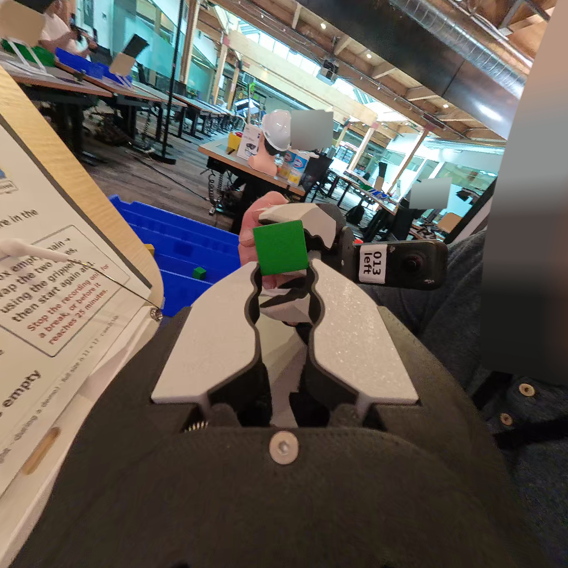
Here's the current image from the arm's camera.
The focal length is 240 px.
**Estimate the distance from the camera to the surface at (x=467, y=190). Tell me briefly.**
Roughly 303 centimetres from the viewpoint.

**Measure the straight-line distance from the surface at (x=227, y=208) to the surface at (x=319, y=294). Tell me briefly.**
My estimate is 313 centimetres.

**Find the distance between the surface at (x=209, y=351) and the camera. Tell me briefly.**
Approximately 7 centimetres.

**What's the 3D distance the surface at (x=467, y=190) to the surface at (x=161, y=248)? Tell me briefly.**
It comes to 377 centimetres.

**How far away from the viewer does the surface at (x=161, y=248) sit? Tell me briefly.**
Roughly 54 centimetres from the viewpoint.

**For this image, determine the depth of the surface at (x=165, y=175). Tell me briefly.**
312 centimetres from the camera.

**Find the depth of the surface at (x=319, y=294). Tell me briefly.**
Roughly 10 centimetres.

